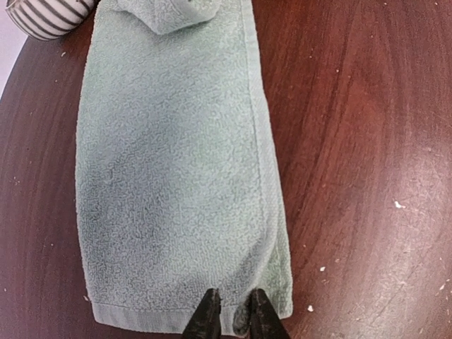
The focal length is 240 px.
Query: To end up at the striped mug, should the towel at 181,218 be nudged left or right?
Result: left
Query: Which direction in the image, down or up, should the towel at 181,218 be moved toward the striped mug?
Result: up
